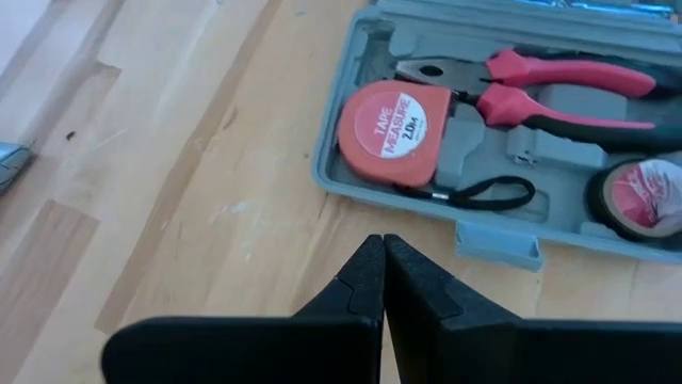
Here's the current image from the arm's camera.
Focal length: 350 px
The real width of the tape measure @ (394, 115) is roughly 6.1 cm.
